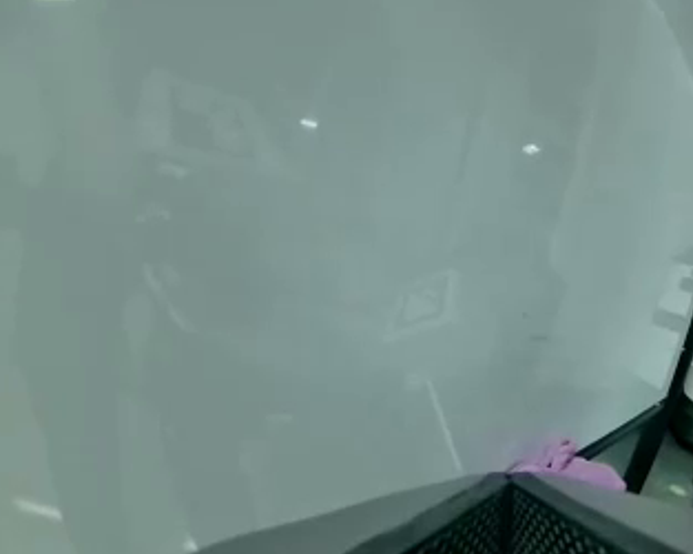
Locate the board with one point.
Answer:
(222,171)

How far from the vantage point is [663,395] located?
0.33 meters

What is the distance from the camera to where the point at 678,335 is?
1.002 feet

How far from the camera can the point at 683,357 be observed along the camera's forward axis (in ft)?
1.08

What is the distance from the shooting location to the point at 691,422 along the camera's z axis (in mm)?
909

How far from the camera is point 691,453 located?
87.0cm

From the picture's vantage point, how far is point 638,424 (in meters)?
0.30
